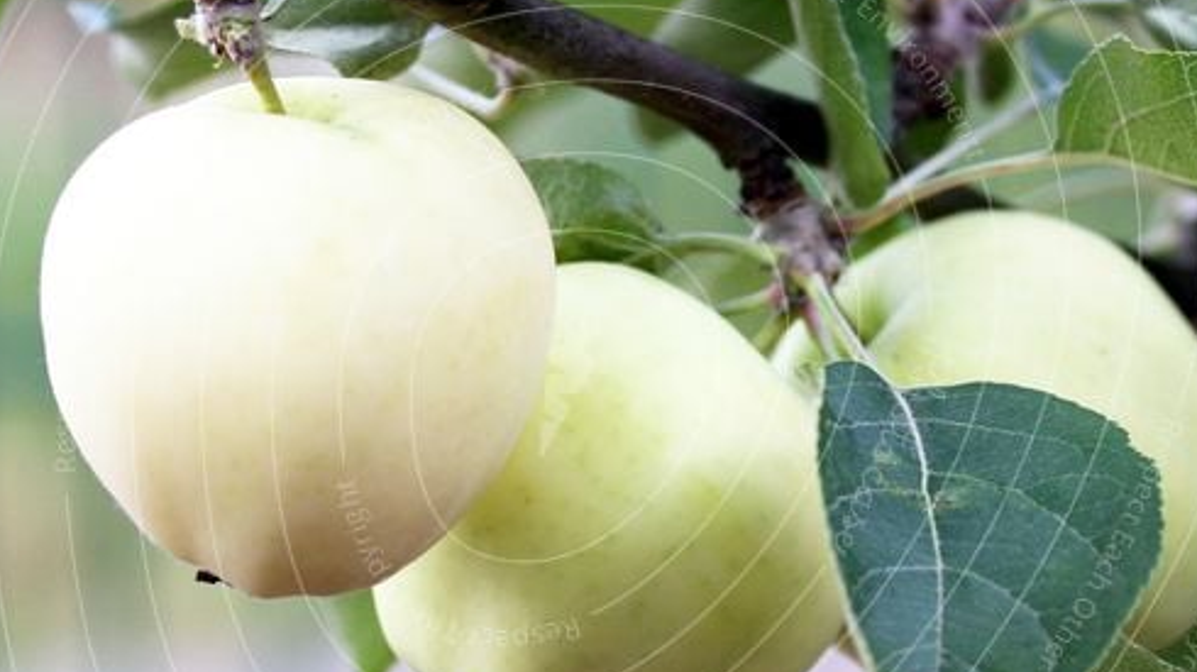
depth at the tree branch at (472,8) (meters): 0.457
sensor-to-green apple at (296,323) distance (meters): 0.386
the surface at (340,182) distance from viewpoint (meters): 0.390
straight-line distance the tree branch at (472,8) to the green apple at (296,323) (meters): 0.088
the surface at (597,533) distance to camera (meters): 0.422
